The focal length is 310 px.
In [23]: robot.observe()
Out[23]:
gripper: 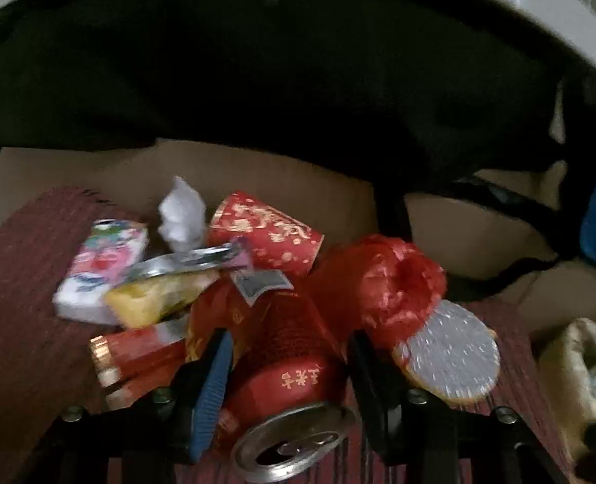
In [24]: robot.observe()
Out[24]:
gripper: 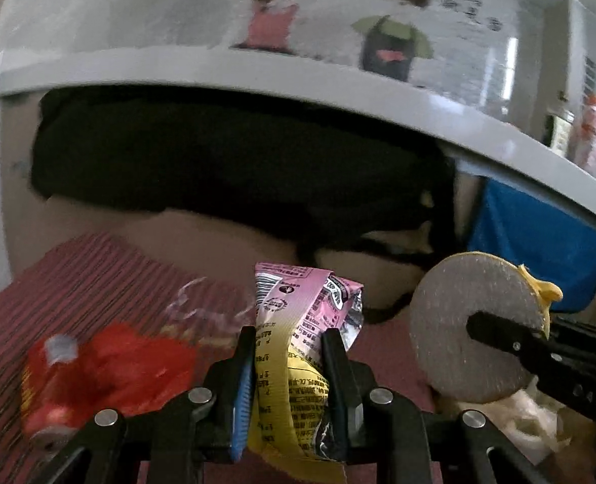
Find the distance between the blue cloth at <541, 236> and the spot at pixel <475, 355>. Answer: Looks like 13.9 in.
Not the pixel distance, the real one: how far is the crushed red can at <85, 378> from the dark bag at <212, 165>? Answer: I'd say 11.8 in.
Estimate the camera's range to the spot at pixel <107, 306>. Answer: It's roughly 13.6 in from the lens.
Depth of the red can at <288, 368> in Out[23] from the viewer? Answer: About 3.9 in.
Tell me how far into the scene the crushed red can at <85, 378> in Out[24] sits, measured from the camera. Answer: Roughly 7.4 in.
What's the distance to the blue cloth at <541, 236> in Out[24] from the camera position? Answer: The camera is 15.0 in from the blue cloth at <541, 236> in Out[24].
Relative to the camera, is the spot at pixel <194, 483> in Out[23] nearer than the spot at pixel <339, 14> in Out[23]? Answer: Yes.
